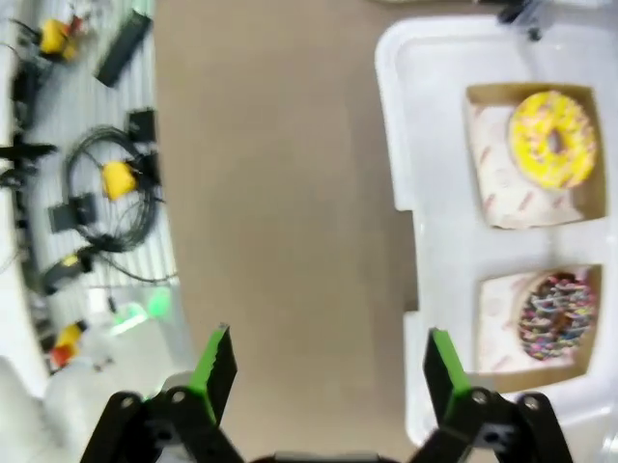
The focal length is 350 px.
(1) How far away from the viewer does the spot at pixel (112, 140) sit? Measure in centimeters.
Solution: Roughly 51.4 centimeters.
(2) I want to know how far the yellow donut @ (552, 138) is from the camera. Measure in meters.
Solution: Roughly 0.259 meters.
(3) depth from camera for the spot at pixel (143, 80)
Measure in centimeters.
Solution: Roughly 51.8 centimeters.
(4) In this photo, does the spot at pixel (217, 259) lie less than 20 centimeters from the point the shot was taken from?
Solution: No.
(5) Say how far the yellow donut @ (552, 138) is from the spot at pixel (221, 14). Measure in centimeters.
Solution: Roughly 37.1 centimeters.
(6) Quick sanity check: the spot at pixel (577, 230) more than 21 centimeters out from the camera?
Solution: Yes.
